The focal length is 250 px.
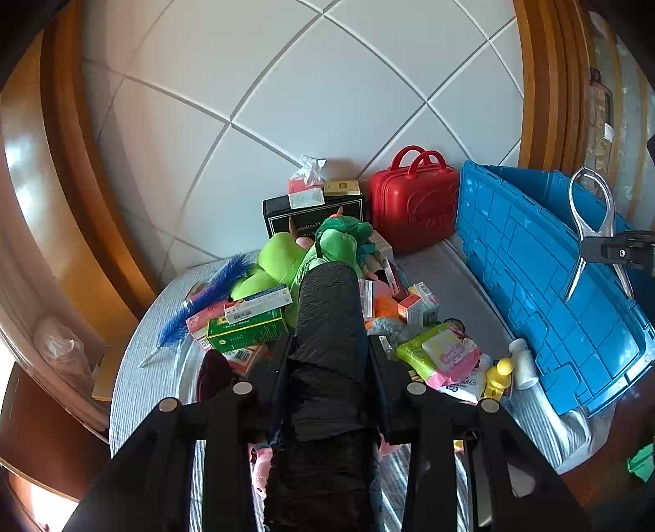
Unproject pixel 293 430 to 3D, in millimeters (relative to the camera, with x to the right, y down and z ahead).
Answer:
(-12, 53, 75)

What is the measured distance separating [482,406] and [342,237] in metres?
0.441

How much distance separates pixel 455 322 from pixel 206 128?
809 mm

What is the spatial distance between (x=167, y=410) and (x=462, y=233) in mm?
671

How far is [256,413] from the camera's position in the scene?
6.9cm

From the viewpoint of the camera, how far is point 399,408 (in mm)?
69

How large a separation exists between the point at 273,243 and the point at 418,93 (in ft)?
2.006

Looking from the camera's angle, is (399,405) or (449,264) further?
(449,264)

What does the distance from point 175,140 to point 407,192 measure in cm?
66.5

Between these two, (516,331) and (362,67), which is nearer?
(516,331)

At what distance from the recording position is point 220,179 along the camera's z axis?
66.2cm

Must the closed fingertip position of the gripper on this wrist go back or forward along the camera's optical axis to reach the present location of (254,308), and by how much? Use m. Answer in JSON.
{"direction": "forward", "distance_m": 0.326}

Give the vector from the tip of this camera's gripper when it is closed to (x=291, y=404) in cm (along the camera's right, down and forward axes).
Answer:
(-1.3, 1.3, -4.5)

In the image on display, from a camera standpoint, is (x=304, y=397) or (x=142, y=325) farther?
(x=142, y=325)

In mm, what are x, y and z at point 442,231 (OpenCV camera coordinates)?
(351, -138, 700)

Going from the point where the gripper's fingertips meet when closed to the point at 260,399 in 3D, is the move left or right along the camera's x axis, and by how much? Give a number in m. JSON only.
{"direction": "left", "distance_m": 0.022}

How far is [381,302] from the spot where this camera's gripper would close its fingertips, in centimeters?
35.6

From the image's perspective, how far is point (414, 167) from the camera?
57.9 centimetres

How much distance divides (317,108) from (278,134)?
0.130 m

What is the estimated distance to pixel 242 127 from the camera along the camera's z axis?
57.9 centimetres

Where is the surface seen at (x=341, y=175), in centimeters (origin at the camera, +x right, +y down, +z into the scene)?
(4.5, -30.9, 71.9)

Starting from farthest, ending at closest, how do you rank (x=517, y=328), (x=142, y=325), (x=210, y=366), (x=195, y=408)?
(x=142, y=325), (x=517, y=328), (x=210, y=366), (x=195, y=408)

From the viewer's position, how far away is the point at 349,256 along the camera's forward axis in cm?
49.4

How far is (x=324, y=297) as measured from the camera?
0.128 metres

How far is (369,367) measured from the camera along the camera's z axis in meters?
0.097

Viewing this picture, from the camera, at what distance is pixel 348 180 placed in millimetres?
731

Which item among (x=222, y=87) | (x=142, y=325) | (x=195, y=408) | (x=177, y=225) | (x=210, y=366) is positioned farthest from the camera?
(x=177, y=225)
